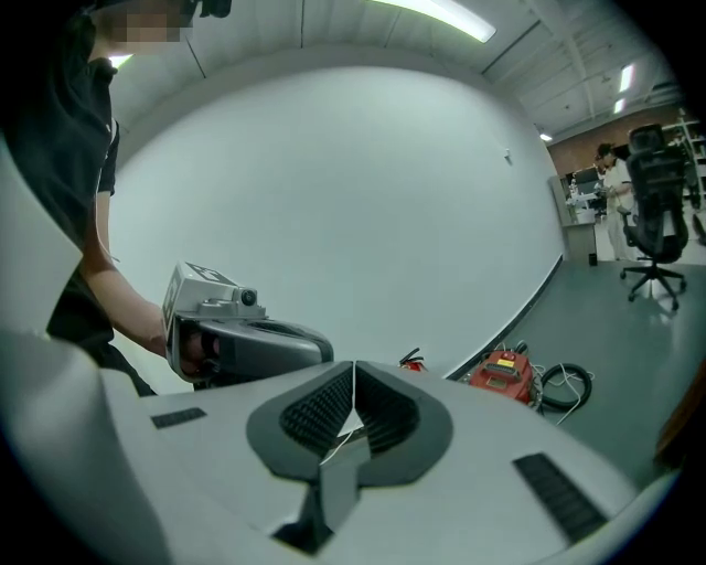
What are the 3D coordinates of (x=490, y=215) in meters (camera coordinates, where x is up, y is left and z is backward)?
(0.414, -0.883, -0.850)

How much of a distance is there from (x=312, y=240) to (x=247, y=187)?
15.07 inches

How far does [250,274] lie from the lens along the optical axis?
2.068ft

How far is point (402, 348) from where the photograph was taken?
779 mm

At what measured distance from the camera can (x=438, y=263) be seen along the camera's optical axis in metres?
0.785

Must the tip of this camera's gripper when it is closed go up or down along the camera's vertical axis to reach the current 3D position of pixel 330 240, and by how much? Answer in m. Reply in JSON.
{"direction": "up", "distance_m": 0.221}

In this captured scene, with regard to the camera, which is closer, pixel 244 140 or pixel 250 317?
pixel 250 317

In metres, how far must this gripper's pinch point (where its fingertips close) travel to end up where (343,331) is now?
0.638

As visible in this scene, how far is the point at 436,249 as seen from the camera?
0.778 m

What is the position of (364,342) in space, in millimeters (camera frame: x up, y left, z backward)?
(-290, -54, -740)

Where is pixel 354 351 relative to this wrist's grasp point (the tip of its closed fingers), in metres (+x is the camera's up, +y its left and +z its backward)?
(-0.278, -0.015, -0.628)

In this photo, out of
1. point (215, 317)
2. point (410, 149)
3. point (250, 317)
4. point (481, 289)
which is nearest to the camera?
point (215, 317)

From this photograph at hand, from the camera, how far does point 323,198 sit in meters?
0.664

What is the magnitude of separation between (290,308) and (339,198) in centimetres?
51.7

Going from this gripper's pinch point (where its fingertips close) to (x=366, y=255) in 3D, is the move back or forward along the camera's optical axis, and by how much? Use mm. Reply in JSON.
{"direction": "forward", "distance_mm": 607}

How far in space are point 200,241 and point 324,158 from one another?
2.202 ft

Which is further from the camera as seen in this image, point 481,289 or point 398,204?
point 481,289

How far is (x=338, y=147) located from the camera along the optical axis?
0.657m

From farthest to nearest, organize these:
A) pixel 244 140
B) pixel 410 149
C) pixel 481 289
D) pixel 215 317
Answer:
pixel 481 289, pixel 410 149, pixel 244 140, pixel 215 317

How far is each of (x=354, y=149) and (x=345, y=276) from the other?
1.993 feet

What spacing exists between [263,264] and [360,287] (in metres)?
0.422

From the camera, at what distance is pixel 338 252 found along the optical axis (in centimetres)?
69.1

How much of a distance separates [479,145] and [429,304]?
121.5 centimetres

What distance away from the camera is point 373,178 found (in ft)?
2.286

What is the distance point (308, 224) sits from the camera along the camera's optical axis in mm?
660

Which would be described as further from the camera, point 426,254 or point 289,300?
point 426,254

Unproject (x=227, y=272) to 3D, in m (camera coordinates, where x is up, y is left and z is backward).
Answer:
(0.034, 0.532, -0.610)
